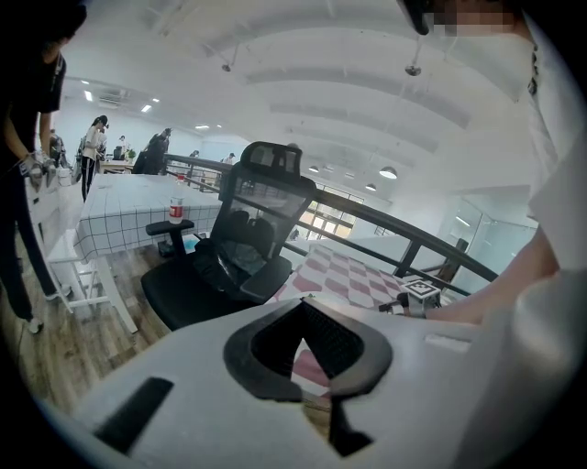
I'd like the distance from the camera to the black office chair at [243, 247]. -> Roughly 727 millimeters
Is the spot at pixel [419, 286] nearer to the camera than the spot at pixel [265, 254], or the other way round? -> The spot at pixel [419, 286]
Would the spot at pixel [330, 181] be farther from the viewpoint than the spot at pixel [219, 308]? Write 1 for yes and 0 for no. -> 1
Compare the depth of the spot at pixel [370, 169] and the spot at pixel [256, 220]. Which is farther? -> The spot at pixel [370, 169]
